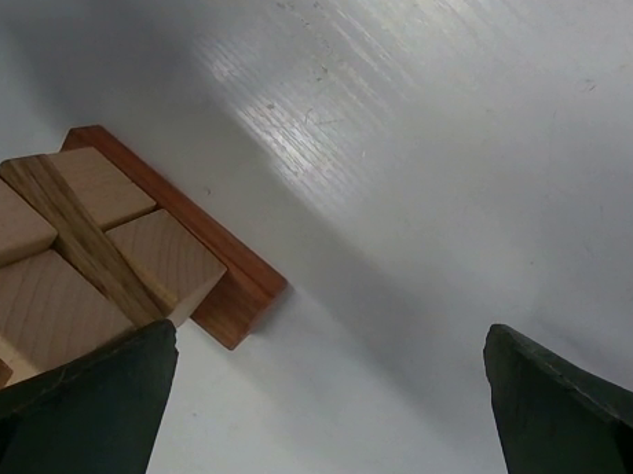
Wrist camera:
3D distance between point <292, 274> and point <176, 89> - 2.9 in
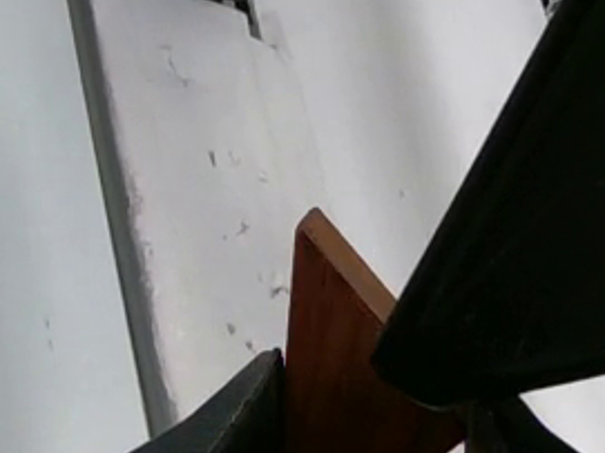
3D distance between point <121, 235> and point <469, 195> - 10.6 in
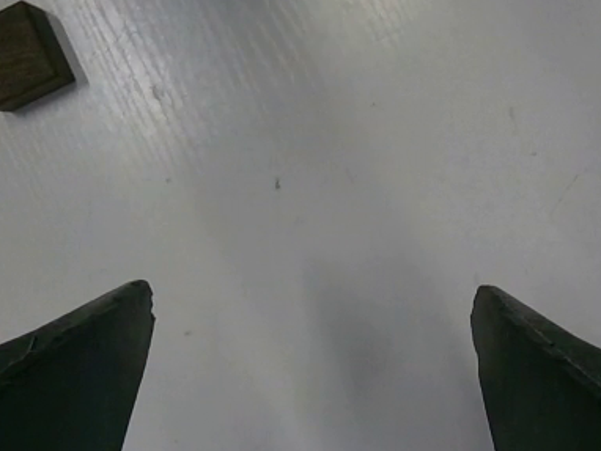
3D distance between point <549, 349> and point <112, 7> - 7.9 in
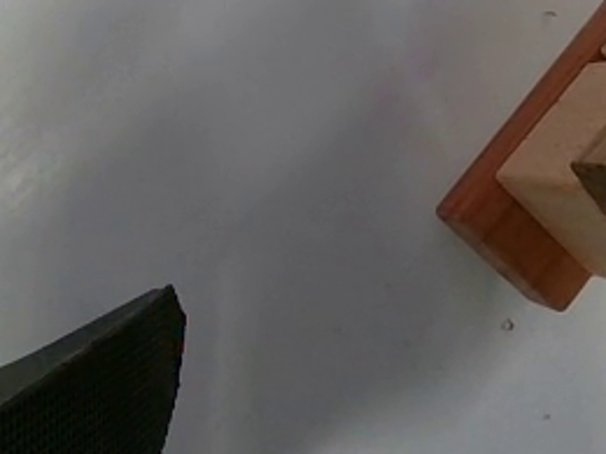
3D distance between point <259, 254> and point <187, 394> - 1.1 in
